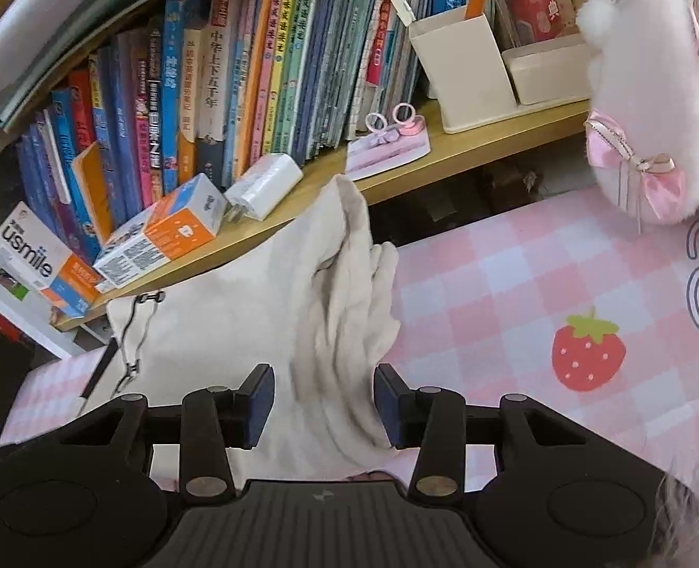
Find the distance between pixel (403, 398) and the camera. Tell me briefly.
Somewhere near 9.6 cm.
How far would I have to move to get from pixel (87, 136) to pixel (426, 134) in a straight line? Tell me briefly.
30.4 cm or so.
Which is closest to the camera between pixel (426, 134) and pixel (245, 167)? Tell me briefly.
Pixel (426, 134), by the look of it.
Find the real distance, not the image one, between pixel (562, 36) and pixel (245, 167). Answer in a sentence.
It's about 27.7 cm.
